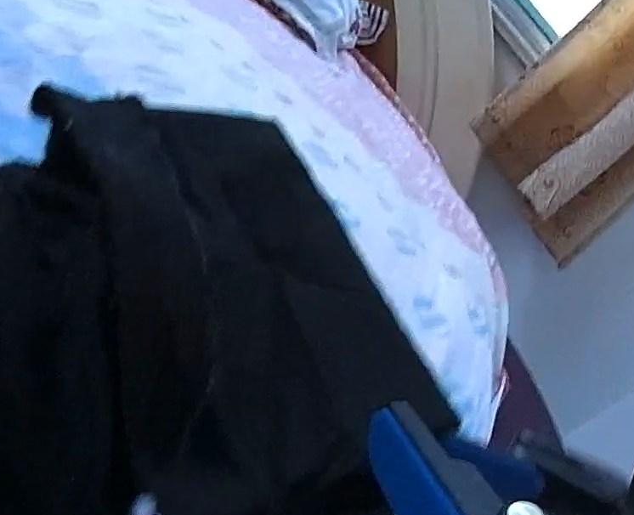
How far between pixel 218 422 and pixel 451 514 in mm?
65

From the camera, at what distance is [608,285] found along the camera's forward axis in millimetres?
1056

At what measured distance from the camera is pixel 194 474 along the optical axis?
0.114 meters

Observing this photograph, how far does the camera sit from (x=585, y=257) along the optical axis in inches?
41.49

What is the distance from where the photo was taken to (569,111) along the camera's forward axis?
2.946 ft

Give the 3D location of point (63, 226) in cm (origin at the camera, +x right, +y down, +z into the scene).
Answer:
(-6.4, -0.8, 12.1)

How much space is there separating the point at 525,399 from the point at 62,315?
0.654 m

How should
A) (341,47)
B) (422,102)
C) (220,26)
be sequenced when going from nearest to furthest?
(220,26) < (341,47) < (422,102)

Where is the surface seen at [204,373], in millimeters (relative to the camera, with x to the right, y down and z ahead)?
(-27, 29, 124)

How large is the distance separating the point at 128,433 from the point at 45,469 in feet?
0.070

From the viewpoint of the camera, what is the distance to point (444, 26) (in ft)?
3.087

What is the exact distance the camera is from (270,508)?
0.121 metres

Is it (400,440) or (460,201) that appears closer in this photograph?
(400,440)

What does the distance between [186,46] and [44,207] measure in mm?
235

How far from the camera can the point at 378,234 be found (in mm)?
314

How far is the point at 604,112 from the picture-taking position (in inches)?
34.55

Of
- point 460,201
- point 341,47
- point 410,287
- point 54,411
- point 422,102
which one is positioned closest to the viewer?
point 54,411

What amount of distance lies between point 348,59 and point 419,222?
0.494 m

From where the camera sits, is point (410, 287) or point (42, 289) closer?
point (42, 289)

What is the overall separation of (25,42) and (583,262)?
1135 mm

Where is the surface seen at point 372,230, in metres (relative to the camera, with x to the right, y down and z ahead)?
(0.034, -0.016, 0.312)

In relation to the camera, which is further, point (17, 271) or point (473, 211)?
point (473, 211)

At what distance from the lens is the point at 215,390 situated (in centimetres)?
12.7
